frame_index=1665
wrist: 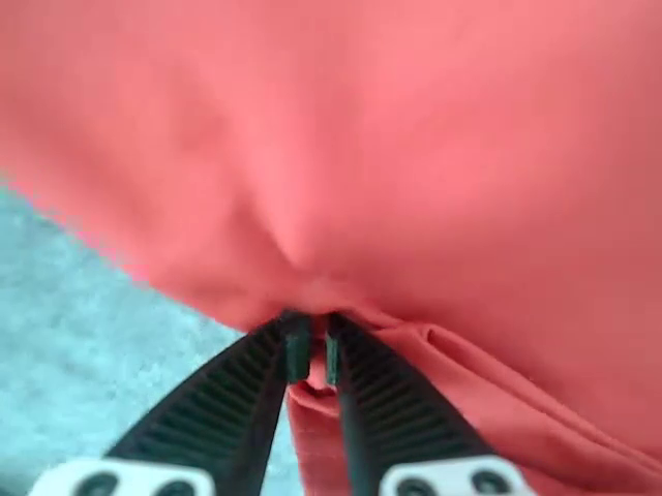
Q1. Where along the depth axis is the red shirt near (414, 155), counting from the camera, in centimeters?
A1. approx. 9.4 cm

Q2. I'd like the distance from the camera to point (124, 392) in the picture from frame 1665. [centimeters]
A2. approx. 15.8 cm

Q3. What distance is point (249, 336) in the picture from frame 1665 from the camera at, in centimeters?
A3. approx. 11.5 cm

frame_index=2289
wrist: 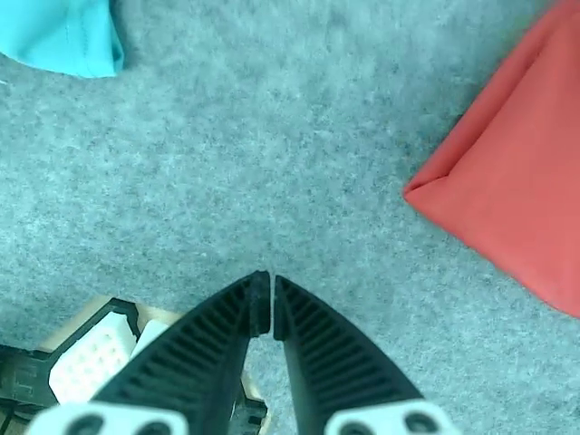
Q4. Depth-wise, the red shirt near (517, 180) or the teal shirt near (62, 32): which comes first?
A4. the teal shirt

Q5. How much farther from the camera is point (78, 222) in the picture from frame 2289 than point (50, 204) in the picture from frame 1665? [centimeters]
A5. 11.4 cm

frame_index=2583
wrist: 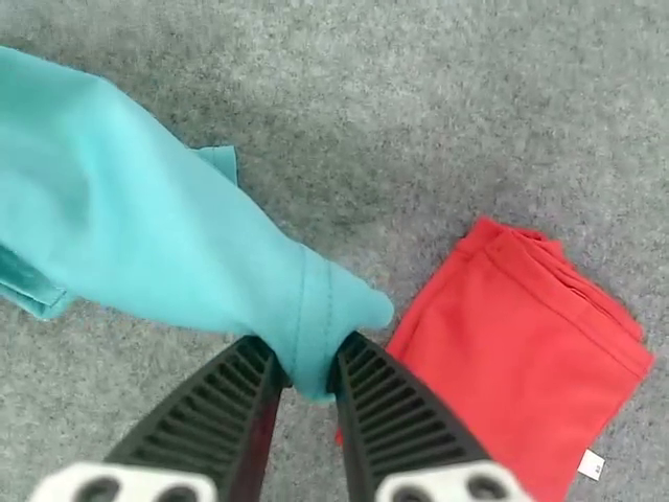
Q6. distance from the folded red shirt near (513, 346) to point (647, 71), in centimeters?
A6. approx. 21.7 cm

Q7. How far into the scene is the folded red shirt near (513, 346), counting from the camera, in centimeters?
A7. approx. 28.6 cm

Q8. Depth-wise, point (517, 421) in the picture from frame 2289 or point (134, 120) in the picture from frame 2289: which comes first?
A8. point (134, 120) in the picture from frame 2289

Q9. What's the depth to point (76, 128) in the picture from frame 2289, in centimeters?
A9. approx. 20.4 cm

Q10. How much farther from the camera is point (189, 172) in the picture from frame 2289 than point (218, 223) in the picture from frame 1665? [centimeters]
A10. 10.6 cm

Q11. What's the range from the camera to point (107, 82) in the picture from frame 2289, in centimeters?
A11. approx. 19.8 cm

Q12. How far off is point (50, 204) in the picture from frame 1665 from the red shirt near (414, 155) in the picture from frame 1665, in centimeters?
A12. approx. 8.4 cm

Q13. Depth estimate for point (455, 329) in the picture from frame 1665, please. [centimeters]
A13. approx. 12.0 cm

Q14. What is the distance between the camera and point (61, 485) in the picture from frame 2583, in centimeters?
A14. approx. 6.9 cm

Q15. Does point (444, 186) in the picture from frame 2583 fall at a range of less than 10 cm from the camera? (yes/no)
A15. no

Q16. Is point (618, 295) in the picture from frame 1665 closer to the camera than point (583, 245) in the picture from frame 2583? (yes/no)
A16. yes

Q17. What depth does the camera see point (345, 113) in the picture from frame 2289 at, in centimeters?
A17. approx. 20.8 cm

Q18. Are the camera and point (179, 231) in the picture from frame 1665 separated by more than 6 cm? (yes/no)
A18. yes

